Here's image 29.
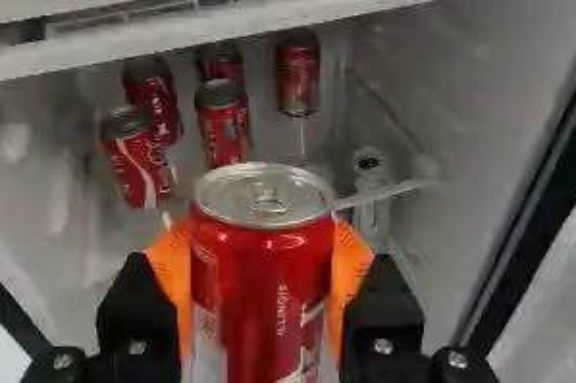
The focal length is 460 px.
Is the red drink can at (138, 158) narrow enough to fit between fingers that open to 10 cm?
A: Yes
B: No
A

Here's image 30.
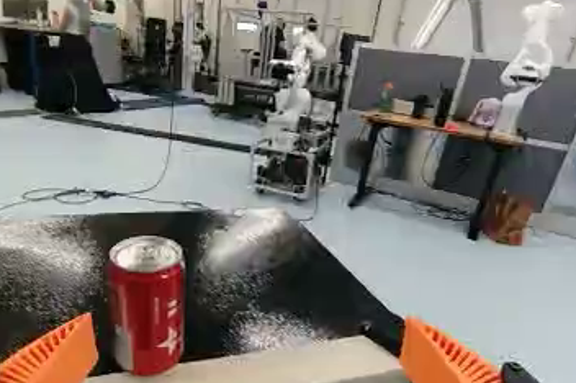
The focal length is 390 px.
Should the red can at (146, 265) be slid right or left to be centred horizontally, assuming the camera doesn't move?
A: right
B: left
A

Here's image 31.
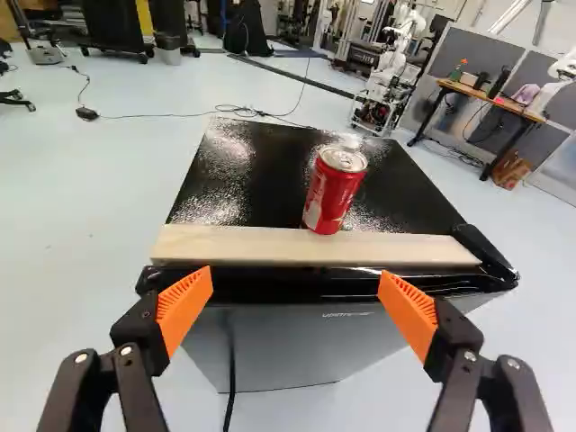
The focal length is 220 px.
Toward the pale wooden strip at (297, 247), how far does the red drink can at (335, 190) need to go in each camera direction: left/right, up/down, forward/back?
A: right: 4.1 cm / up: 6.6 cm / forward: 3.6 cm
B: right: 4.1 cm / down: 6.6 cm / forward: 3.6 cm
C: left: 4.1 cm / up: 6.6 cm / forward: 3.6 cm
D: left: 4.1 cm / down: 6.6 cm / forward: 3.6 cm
D

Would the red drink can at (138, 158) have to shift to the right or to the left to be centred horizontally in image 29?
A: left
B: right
B

